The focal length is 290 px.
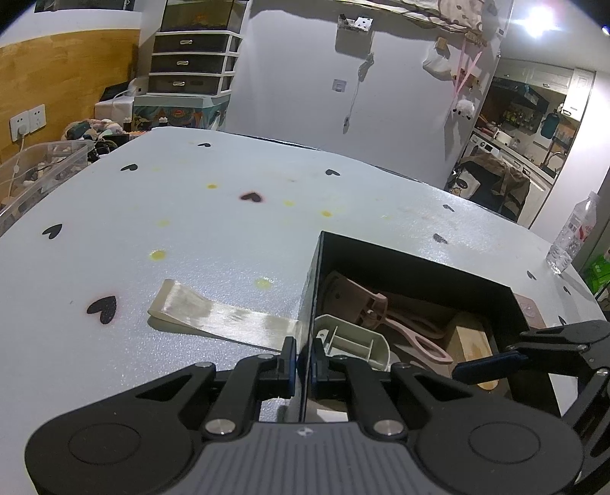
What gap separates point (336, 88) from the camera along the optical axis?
1.033 m

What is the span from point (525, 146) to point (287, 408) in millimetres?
3496

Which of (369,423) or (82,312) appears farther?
(82,312)

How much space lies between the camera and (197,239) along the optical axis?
0.903ft

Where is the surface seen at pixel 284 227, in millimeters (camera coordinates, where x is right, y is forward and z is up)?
(-23, 324, 57)

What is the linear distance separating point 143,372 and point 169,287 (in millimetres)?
70

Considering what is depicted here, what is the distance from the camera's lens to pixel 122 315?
0.190m

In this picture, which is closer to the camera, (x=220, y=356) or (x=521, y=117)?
(x=220, y=356)

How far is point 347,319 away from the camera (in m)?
0.222

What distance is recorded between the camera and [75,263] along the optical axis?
21.0 cm

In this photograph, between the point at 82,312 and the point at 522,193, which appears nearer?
the point at 82,312

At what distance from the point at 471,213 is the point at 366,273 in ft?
1.542

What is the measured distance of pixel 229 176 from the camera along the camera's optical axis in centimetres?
39.3

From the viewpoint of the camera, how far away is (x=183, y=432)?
0.055 metres

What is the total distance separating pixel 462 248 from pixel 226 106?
114.6 cm

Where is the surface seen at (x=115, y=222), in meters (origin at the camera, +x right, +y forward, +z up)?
(-0.213, 0.265, 0.062)

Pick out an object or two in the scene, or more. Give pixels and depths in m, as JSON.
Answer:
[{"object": "table", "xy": [191, 213], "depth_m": 0.306}, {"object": "shiny strip", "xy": [214, 316], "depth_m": 0.211}]

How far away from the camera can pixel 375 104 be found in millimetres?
1059
